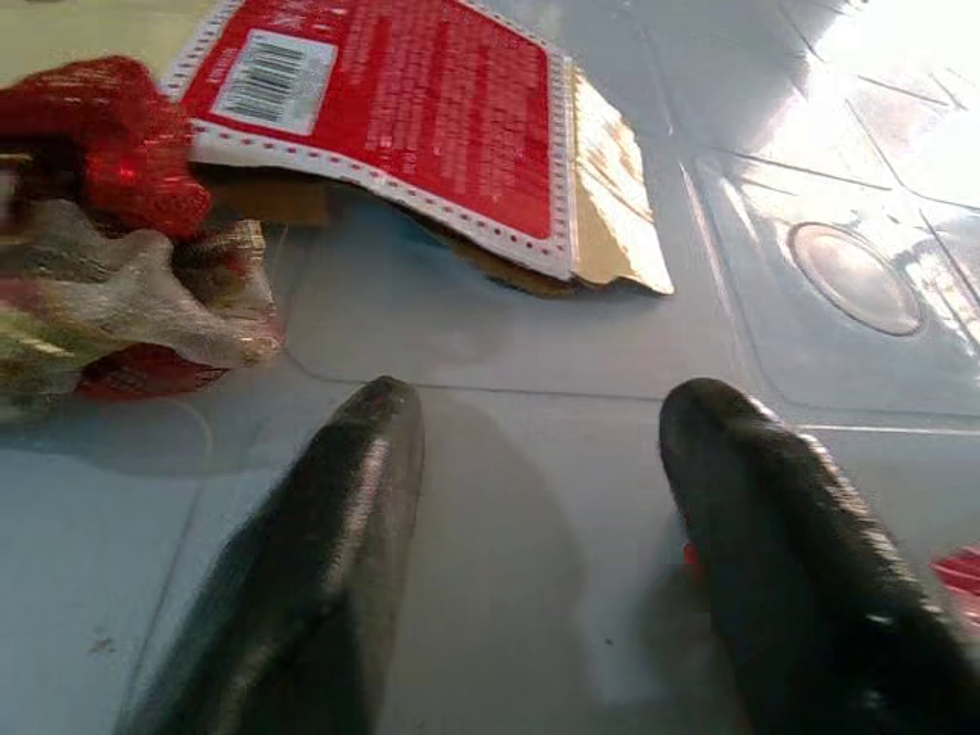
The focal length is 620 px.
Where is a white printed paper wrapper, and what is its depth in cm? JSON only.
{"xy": [426, 103], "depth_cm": 13.9}
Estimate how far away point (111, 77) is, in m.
0.098
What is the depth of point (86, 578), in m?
0.085
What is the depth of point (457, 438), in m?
0.112
